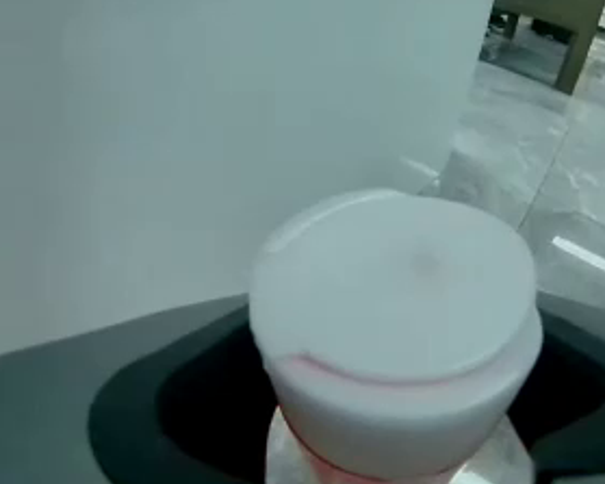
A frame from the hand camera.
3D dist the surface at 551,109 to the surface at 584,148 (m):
0.205
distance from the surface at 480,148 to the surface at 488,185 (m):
0.106
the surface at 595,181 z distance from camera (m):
0.426
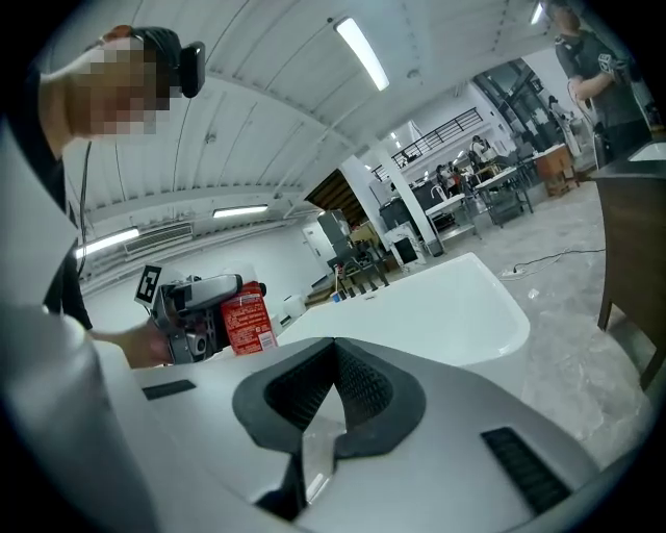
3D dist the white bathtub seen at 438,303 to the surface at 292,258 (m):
4.689
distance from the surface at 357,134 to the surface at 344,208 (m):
2.346
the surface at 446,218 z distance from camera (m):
2.749
